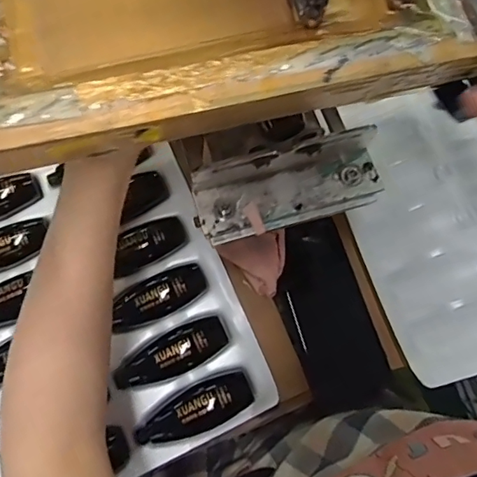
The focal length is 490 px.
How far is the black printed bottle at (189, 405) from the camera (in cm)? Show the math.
Opposite edges: (135, 439), (249, 382)
Real span: about 10.7 cm
Span in the image = sqrt((249 - 135)^2 + (439 - 382)^2) = 127 px
Depth = focal length * real span / span in the image = 490 * 10.7 / 127 = 41.3 cm
